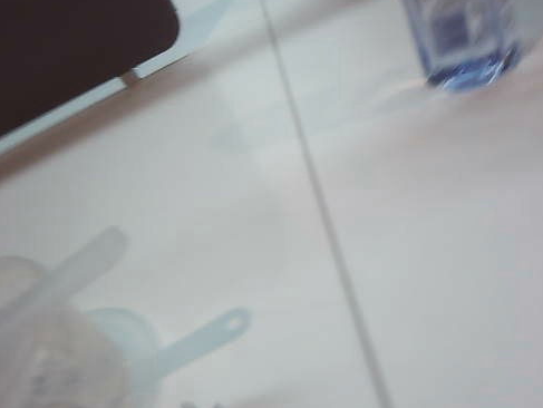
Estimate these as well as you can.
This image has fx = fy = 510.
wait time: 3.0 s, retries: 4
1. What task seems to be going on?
The task isn't clear from this blurry view, but the camera seems to be moving over a white table with a few items on it.
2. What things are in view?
A bluish clear bottle, pale-handled items, a dark panel, a white tabletop
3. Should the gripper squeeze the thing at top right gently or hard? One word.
Gently
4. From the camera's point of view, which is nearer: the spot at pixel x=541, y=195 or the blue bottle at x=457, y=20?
the spot at pixel x=541, y=195
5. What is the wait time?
The wait time is 3.0 s.
